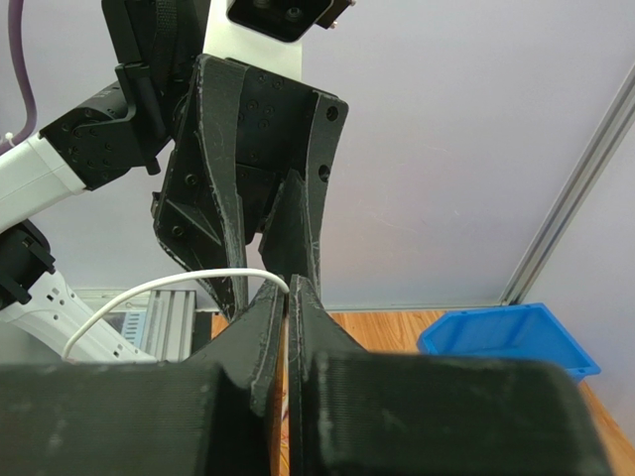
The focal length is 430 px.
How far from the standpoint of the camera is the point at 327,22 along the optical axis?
223mm

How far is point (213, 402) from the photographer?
0.038 meters

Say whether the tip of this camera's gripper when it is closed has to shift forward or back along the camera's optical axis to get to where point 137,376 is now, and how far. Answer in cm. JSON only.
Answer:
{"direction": "back", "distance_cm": 11.6}

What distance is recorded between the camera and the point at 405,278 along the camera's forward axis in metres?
0.954

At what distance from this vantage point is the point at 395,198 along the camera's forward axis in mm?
814

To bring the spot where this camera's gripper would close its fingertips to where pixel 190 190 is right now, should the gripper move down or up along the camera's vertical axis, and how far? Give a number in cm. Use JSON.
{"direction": "up", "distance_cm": 4.1}

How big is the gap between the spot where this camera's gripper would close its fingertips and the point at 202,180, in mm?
97

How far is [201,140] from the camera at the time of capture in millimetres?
195

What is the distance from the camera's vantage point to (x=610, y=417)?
2.610 ft

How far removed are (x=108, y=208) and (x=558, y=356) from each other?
0.845 m

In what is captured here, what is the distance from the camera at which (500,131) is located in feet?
2.495

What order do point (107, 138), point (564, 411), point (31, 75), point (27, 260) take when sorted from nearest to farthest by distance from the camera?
point (564, 411) → point (107, 138) → point (27, 260) → point (31, 75)

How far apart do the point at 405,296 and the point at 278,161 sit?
2.610 ft

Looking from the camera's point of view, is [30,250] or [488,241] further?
[488,241]

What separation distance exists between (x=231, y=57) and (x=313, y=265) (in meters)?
0.117

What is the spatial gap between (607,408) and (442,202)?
46.9 cm

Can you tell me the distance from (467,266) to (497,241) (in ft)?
0.267

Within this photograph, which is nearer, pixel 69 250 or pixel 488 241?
pixel 69 250

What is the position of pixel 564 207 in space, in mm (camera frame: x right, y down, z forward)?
(485, -60, 878)

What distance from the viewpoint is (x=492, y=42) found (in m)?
0.658

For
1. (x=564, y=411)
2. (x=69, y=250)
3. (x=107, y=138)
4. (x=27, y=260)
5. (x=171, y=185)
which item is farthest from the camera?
(x=69, y=250)

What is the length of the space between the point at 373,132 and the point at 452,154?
0.518 ft

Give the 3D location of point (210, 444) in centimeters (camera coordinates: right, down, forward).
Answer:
(-0.9, 1.8, 3.6)

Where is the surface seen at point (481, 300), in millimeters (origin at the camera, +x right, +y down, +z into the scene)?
(388, 149, 1046)

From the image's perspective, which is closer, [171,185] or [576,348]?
[171,185]

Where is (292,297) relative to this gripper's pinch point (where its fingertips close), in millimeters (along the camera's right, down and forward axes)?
(5, 0, -30)

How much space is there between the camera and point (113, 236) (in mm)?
770
